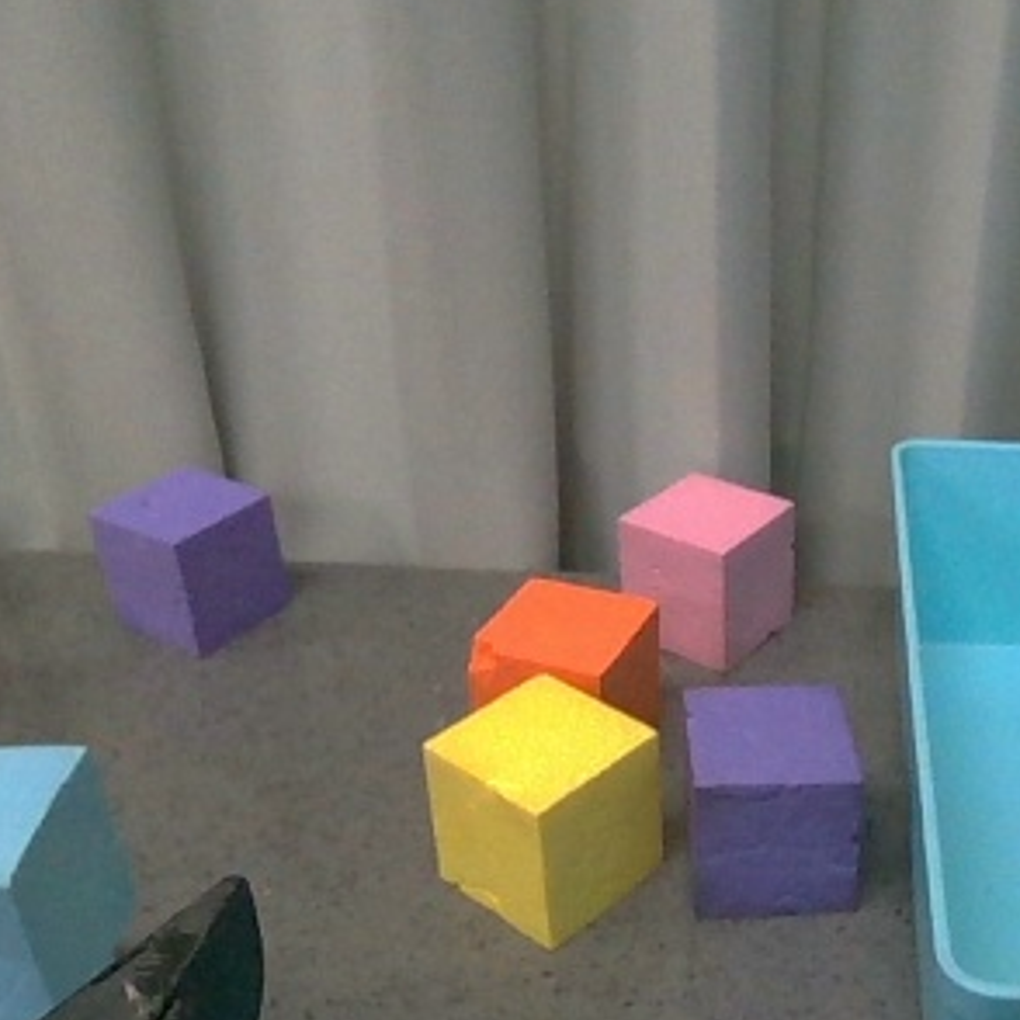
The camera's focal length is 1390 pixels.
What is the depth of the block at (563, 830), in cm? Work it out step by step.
Physical size ≈ 8.3 cm
Edges: (487, 707), (610, 905)
Apparent size = √((610 − 487)² + (905 − 707)²) = 233 px
Distance = focal length × physical size ÷ apparent size = 1390 × 8.3 ÷ 233 = 49.5 cm
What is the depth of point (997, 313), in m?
0.659
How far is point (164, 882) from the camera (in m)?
0.513
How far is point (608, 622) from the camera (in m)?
0.555
